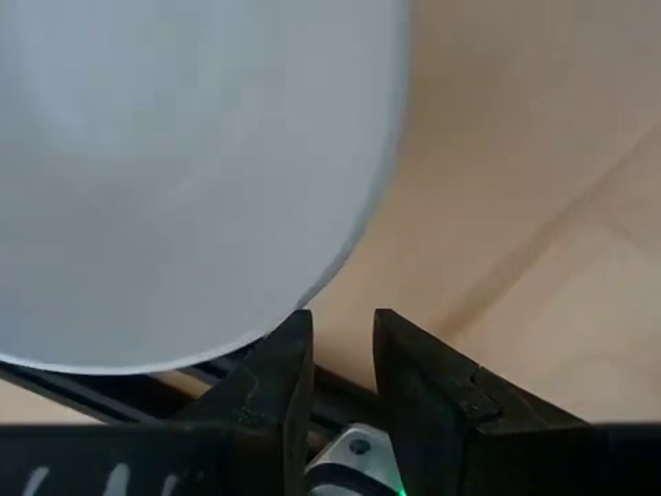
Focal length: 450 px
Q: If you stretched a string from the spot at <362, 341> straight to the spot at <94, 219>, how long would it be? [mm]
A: 119 mm
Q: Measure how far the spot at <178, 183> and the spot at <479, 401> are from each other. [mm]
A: 124 mm
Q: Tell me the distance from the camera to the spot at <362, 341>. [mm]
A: 199 mm
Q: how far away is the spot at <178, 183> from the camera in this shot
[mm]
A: 153 mm
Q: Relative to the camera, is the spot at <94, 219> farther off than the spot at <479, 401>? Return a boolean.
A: true
